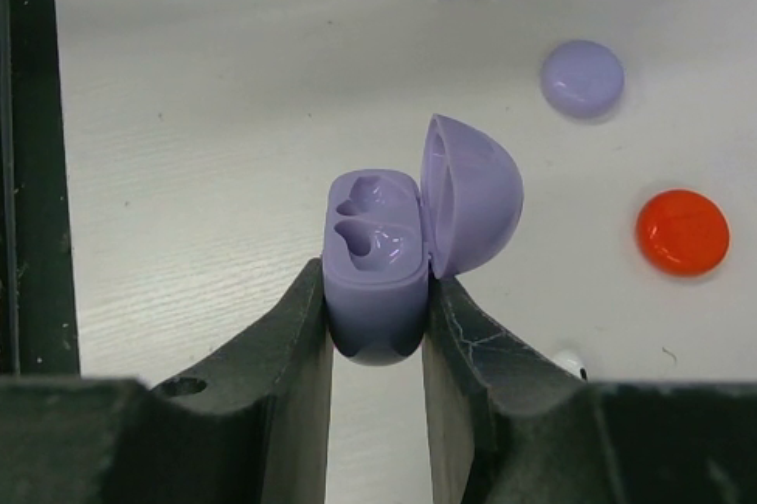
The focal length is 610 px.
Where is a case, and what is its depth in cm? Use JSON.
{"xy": [377, 270], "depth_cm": 11.9}
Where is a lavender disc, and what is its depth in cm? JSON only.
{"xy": [584, 78], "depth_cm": 36.0}
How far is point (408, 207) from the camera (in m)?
0.133
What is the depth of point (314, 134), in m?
0.366
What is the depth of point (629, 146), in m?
0.364
